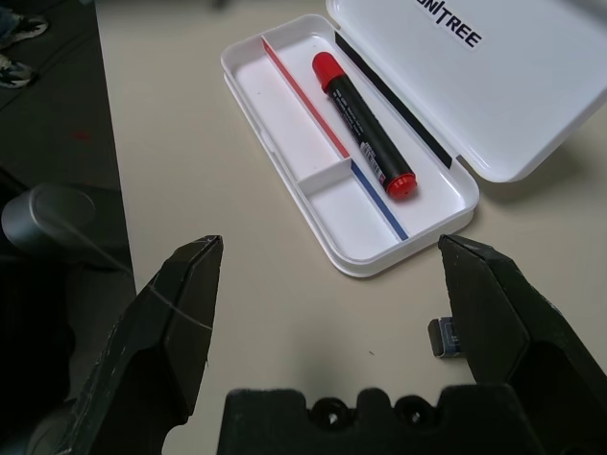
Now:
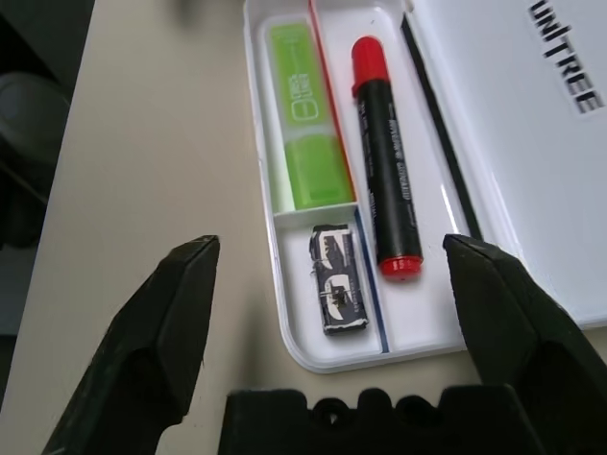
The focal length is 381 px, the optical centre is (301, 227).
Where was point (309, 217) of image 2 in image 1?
[321, 177]
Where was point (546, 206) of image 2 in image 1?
[475, 112]
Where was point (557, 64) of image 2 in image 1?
[446, 25]
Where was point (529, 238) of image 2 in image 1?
[473, 137]
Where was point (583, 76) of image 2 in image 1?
[464, 25]
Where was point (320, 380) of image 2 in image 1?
[369, 280]
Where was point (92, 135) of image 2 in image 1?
[141, 179]
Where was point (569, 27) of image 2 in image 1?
[443, 1]
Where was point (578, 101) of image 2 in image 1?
[467, 41]
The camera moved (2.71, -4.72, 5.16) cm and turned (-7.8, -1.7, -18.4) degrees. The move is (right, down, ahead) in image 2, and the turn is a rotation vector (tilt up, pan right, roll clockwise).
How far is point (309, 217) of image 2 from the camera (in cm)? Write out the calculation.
Match in image 1: (321, 177)
Lens distortion: small
Without the rotation = (321, 177) rotated by (7.8, 1.7, 18.4) degrees = (356, 135)
Parallax in y = 135 - 217 = -82 px
Pixels from centre = 135 - 227 = -92 px
Depth = (focal length * move down - pixels from centre * move ahead) / parallax = (381 * (-4.72) - (-92) * 5.16) / (-82) = (-1798.32 - (-474.72)) / (-82) = -1323.6 / (-82) = 16.1 cm
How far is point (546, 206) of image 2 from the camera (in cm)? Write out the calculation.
Match in image 1: (475, 112)
Lens distortion: small
Without the rotation = (475, 112) rotated by (7.8, 1.7, 18.4) degrees = (534, 119)
Parallax in y = 119 - 206 = -87 px
Pixels from centre = 119 - 227 = -108 px
Depth = (focal length * move down - pixels from centre * move ahead) / parallax = (381 * (-4.72) - (-108) * 5.16) / (-87) = (-1798.32 - (-557.28)) / (-87) = -1241.04 / (-87) = 14.3 cm
